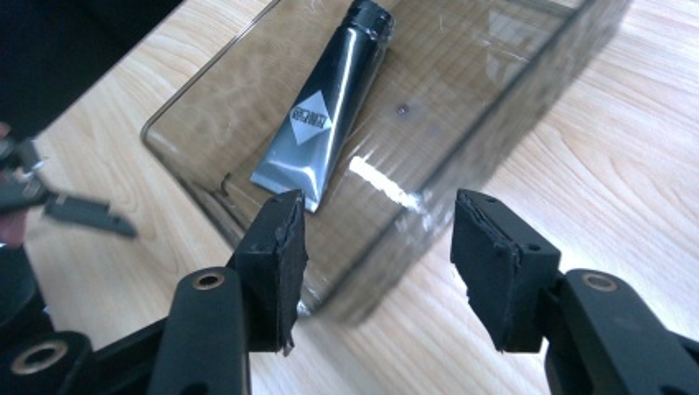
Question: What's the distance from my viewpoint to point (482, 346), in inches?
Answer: ~7.2 inches

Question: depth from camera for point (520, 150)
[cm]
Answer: ~21.6 centimetres

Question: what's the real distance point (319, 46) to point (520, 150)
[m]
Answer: ~0.157 metres

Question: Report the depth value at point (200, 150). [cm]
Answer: ~24.2 centimetres

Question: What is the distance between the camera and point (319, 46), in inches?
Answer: ~10.3 inches

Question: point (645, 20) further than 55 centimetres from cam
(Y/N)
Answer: N

